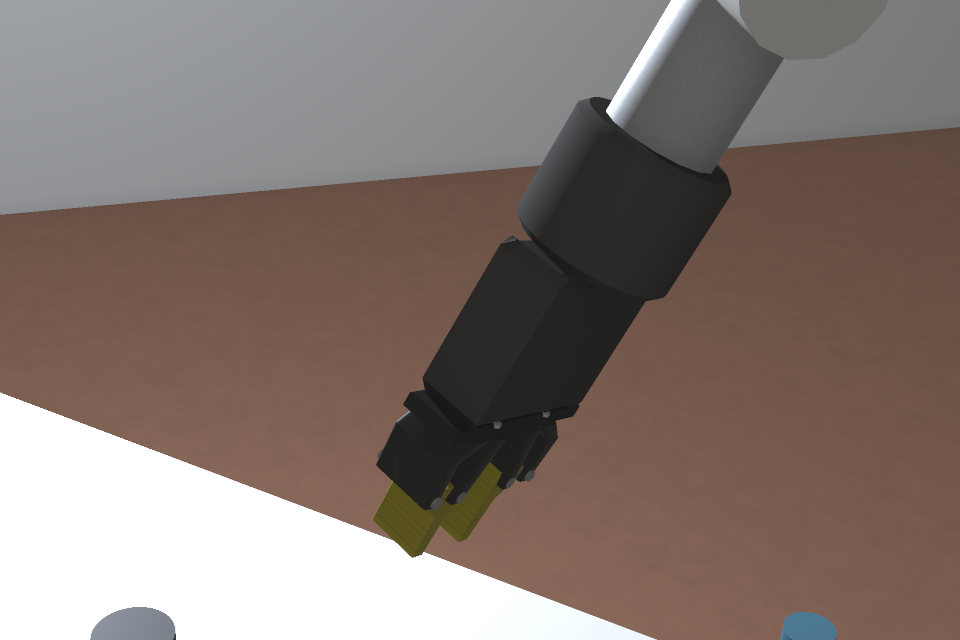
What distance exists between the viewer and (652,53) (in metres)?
0.454

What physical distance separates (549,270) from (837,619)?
2.067 m

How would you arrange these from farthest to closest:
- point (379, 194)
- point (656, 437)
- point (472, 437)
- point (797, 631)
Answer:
point (379, 194)
point (656, 437)
point (797, 631)
point (472, 437)

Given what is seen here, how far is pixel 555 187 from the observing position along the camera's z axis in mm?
464

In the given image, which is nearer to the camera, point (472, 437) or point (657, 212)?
point (657, 212)

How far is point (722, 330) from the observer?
324.1 centimetres

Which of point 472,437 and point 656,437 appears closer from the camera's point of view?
point 472,437

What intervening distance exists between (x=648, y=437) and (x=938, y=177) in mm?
1709

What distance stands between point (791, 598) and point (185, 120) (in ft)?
6.668

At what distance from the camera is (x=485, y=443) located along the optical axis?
497mm

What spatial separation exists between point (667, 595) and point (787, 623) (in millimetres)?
1634

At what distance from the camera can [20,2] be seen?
3.399m

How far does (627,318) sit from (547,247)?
6.5 centimetres

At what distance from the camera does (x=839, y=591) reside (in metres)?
2.444

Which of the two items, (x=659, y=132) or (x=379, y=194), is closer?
(x=659, y=132)

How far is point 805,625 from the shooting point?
0.813 m

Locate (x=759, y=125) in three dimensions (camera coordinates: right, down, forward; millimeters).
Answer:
(823, -572, 4223)

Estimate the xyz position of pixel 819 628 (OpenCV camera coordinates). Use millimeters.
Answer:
(192, 174, 811)

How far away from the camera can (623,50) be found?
396.5 centimetres

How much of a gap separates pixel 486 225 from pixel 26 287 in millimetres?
1140

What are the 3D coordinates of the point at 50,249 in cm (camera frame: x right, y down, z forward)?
(-103.7, -17.0, 346.5)

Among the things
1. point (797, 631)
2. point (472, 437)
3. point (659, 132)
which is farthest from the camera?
point (797, 631)

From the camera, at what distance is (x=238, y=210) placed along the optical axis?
370.6cm
